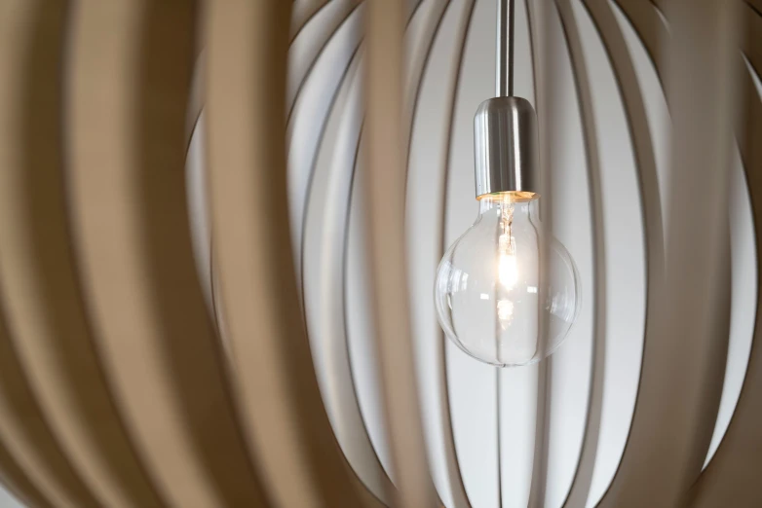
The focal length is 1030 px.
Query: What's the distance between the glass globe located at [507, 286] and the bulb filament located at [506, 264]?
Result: 0.015 m
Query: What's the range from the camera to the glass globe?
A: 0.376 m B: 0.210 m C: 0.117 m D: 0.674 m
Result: D
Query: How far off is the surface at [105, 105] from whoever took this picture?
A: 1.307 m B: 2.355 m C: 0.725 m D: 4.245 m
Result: C
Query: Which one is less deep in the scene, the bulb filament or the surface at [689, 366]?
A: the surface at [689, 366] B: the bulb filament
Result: B
